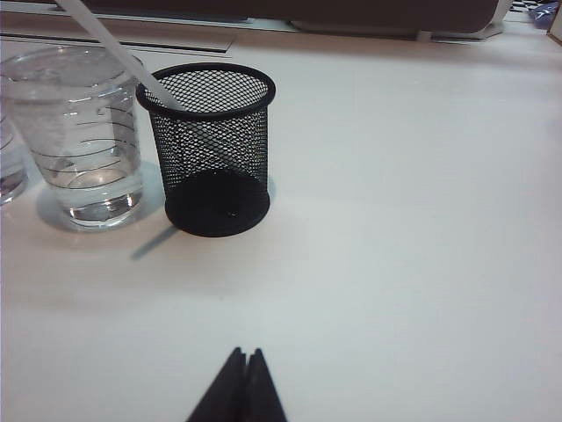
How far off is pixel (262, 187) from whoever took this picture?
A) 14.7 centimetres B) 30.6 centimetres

B)

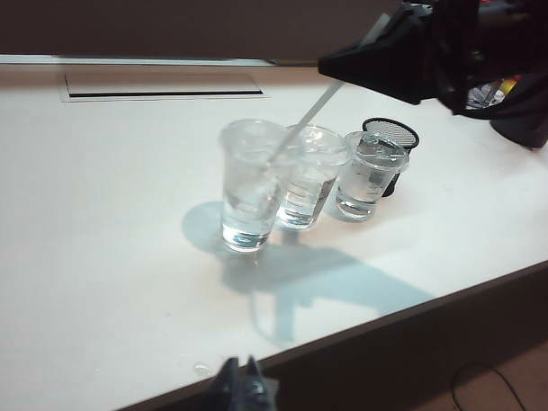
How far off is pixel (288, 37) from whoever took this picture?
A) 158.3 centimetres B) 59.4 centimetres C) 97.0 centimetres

C)

